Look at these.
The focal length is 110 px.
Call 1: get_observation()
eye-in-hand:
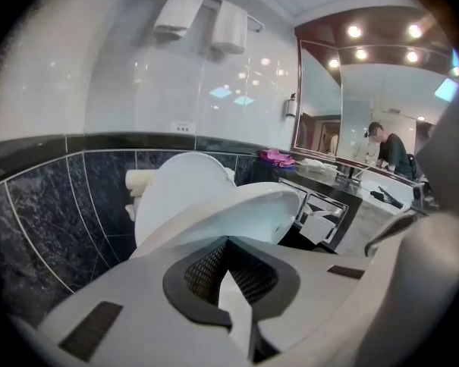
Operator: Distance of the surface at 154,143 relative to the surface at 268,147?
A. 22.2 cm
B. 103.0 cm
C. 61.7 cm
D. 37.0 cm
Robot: C
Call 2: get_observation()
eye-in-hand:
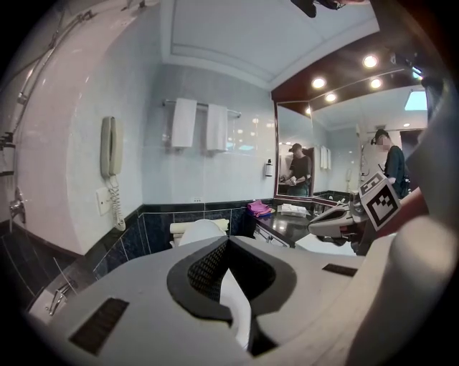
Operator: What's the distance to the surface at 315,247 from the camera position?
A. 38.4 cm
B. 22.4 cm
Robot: A
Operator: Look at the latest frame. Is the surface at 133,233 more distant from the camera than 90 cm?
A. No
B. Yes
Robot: A
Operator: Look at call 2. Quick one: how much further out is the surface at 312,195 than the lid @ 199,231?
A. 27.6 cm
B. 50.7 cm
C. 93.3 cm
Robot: A
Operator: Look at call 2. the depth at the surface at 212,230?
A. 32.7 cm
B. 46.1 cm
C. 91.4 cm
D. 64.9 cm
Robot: D
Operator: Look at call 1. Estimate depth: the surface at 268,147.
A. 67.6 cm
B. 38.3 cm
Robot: A
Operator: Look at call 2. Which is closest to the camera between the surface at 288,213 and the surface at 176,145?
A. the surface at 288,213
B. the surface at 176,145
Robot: B
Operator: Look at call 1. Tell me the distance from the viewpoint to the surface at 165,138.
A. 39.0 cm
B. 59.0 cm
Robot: A
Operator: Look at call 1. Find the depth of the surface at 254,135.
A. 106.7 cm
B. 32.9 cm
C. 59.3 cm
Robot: C
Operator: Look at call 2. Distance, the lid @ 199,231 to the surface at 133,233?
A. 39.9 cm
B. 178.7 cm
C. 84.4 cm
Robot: A
